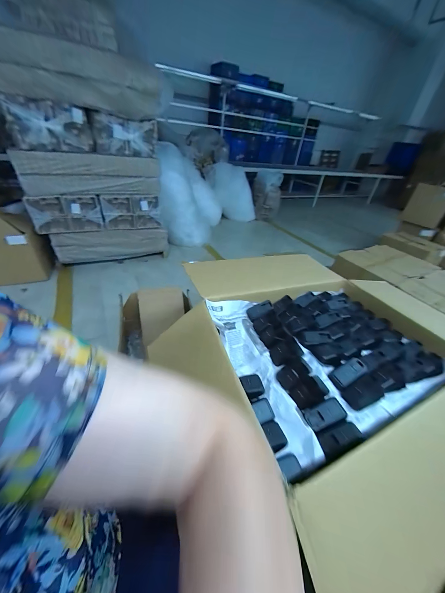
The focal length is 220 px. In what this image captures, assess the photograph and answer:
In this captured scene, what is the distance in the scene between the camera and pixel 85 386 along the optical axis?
0.141 metres

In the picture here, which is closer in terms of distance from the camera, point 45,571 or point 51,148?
point 45,571

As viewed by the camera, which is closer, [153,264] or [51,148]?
[51,148]

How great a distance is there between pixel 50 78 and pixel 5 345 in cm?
190.3

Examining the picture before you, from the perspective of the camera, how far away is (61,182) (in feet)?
4.987

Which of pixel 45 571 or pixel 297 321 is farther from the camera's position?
pixel 297 321

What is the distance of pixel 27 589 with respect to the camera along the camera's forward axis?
142 millimetres

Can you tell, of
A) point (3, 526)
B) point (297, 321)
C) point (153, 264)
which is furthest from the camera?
point (153, 264)

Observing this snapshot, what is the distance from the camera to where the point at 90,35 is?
1.245m

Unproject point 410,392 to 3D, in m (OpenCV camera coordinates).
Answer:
(0.379, 0.193, 0.438)

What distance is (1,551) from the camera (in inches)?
4.97

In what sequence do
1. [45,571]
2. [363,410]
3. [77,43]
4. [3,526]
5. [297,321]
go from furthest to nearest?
[77,43] → [297,321] → [363,410] → [45,571] → [3,526]

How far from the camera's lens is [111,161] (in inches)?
62.61

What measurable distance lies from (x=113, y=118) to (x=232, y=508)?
195.9cm

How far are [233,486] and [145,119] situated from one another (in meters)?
2.007

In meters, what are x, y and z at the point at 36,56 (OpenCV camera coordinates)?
(-1.019, -1.315, 1.191)

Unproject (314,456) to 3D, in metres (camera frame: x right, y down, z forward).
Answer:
(0.144, 0.251, 0.341)

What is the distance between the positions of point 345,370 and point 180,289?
0.947 m

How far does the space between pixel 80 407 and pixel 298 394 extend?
392mm

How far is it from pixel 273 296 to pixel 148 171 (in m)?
1.673

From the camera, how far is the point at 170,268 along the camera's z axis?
220.5 cm

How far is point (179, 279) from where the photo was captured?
2153 millimetres

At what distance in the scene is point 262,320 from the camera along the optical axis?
0.546m
